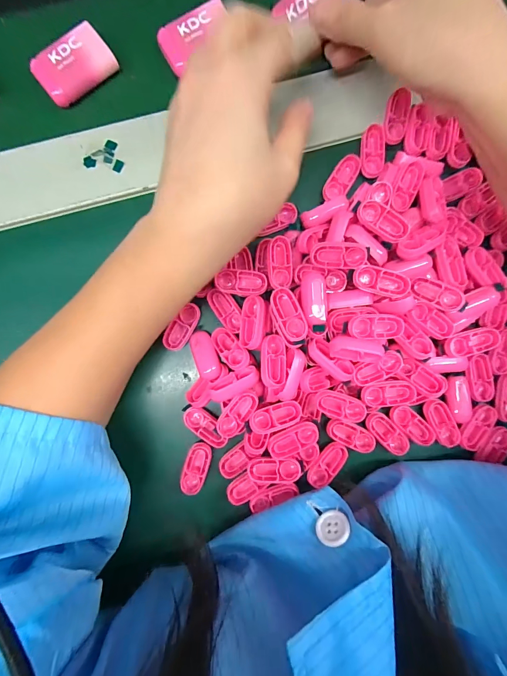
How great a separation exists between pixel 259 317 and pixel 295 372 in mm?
42

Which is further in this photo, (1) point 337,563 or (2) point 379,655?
(1) point 337,563

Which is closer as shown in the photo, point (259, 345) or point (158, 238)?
point (158, 238)

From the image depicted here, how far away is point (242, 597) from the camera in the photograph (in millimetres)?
180

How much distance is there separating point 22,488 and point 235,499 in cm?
12.5

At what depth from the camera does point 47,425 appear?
162mm

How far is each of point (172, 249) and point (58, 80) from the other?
6.68 inches

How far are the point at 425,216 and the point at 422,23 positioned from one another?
0.094 m

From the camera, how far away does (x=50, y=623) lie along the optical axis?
0.145 meters

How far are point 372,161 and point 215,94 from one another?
0.430ft

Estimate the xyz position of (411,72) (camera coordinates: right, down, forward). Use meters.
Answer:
(0.085, -0.143, 0.182)

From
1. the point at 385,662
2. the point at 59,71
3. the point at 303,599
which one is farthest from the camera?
the point at 59,71

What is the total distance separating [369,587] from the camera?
0.157 m

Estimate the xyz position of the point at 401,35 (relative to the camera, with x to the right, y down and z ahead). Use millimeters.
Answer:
(77, -157, 176)

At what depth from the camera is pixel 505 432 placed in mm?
238

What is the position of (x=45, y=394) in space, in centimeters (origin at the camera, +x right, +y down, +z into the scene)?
(-10.0, 2.7, 16.3)

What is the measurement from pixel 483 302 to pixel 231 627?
0.236m

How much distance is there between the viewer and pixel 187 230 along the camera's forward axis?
161 millimetres

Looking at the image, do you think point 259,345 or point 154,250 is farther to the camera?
point 259,345

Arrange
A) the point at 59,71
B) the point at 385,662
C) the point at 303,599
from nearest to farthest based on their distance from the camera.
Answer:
the point at 385,662 → the point at 303,599 → the point at 59,71

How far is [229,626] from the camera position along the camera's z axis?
0.554ft

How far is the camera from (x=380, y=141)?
232 millimetres

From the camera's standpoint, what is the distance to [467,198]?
23.5cm
